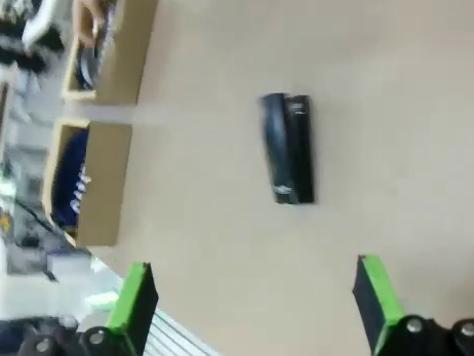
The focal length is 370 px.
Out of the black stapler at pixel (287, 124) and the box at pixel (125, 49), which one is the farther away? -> the box
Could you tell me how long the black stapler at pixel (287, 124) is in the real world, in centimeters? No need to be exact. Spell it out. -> eleven centimetres
